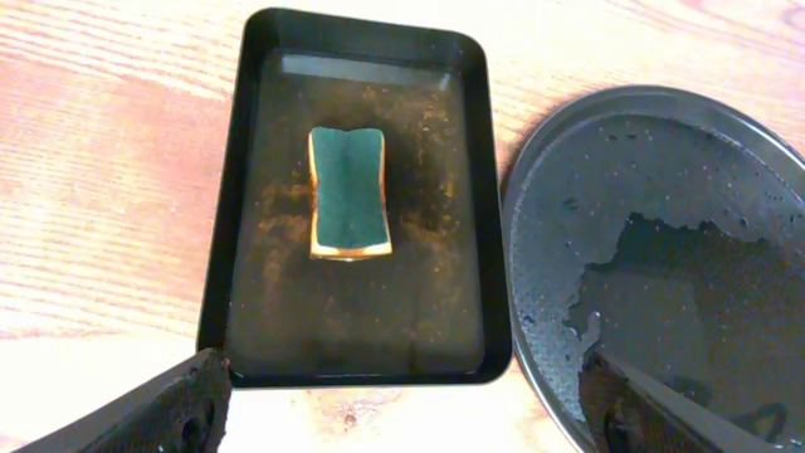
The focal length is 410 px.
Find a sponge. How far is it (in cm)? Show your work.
Pixel: (346, 190)
Opposite edges: (349, 131), (351, 260)
Apparent span = √((351 − 349)² + (260 − 131)²) = 129 px
True span ≈ 9.3 cm
Depth = focal length × true span ÷ apparent span = 410 × 9.3 ÷ 129 = 29.6 cm
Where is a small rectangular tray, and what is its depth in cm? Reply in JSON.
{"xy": [247, 252], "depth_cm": 27.9}
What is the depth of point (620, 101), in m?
0.374
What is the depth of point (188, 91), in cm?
31.4
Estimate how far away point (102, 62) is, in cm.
30.9
